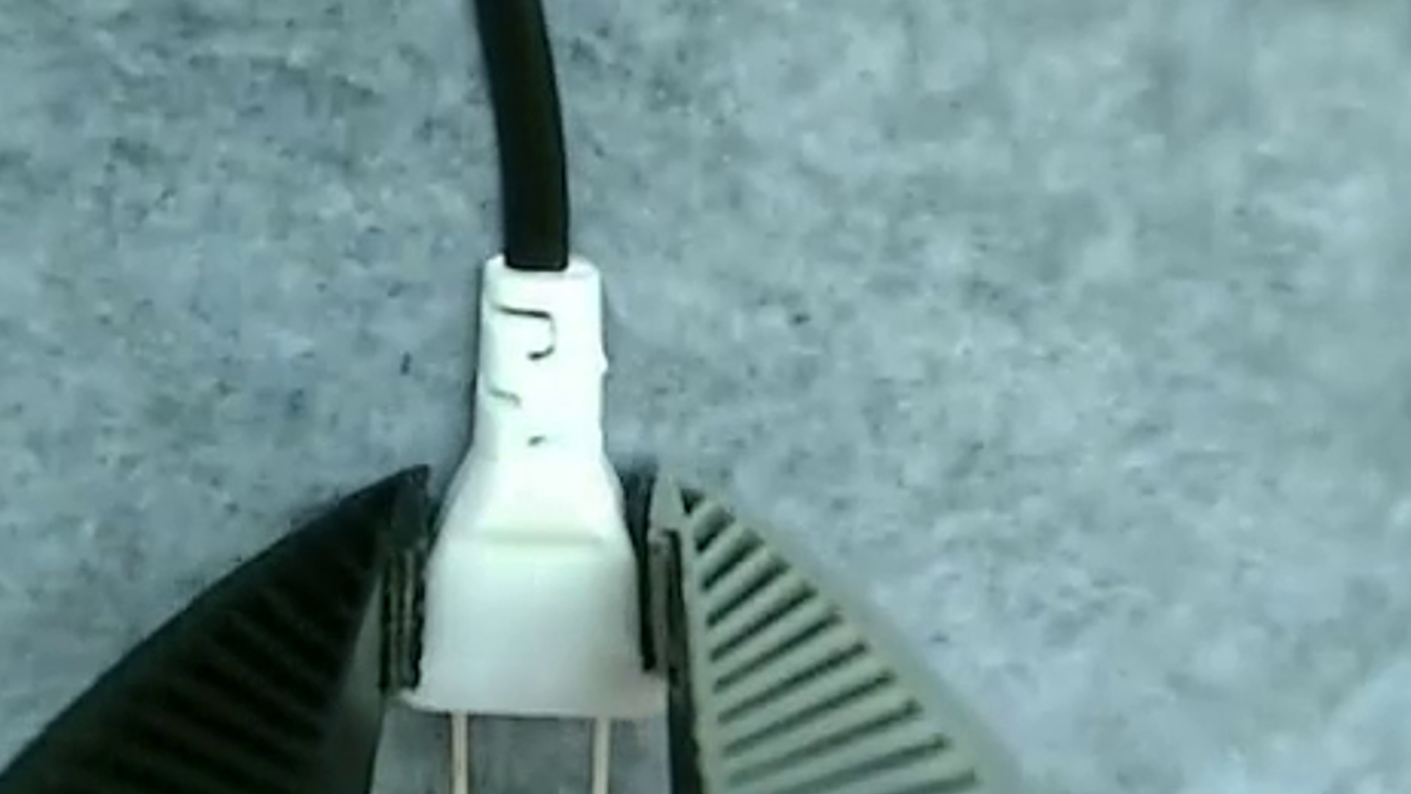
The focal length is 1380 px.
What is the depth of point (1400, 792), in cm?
14.3
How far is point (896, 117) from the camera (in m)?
0.112
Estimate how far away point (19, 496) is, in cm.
12.8
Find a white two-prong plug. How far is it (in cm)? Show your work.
Pixel: (529, 563)
Edges: (533, 716), (553, 273)
Size in the image = sqrt((553 - 533)**2 + (716 - 273)**2) = 443 px
Physical size ~ 4.1 cm
Depth = focal length * physical size / size in the image = 1380 * 4.1 / 443 = 12.8 cm
